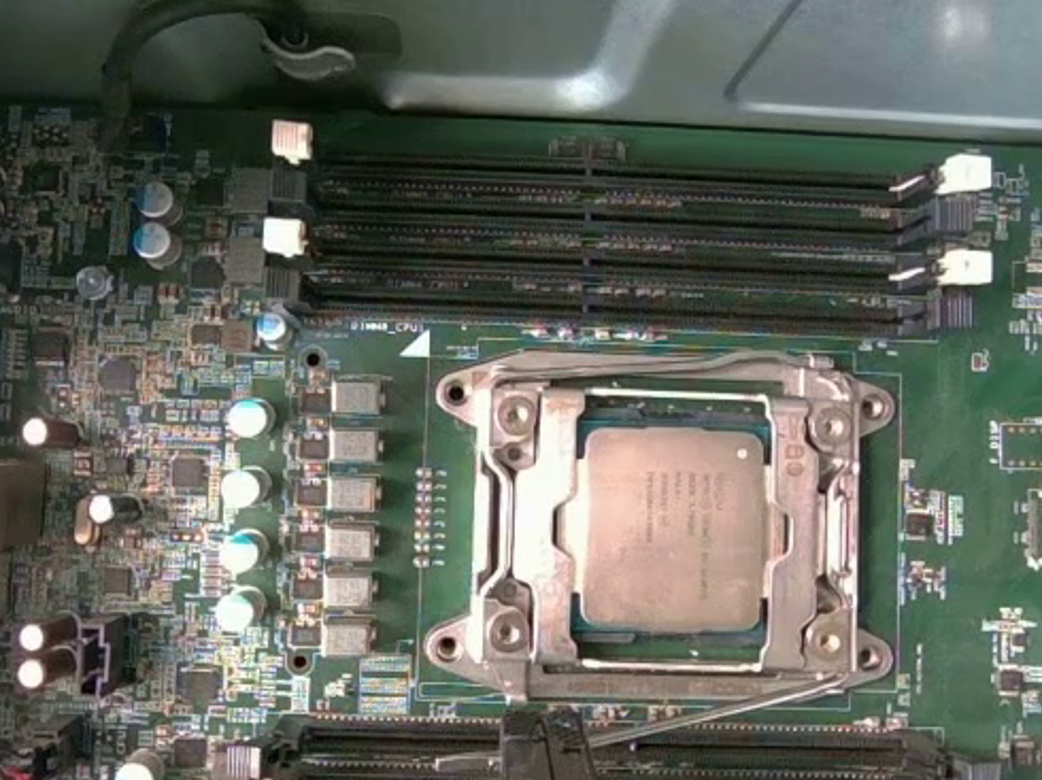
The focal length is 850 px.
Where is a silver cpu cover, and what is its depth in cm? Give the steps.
Location: (666, 496)
Endpoints: (474, 524), (859, 528)
Size in the image = sqrt((859 - 474)^2 + (528 - 524)^2) = 385 px
True size ≈ 8.4 cm
Distance from the camera = focal length * true size / size in the image = 850 * 8.4 / 385 = 18.5 cm
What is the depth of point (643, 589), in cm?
17.9
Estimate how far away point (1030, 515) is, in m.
0.190
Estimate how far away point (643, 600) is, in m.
0.179
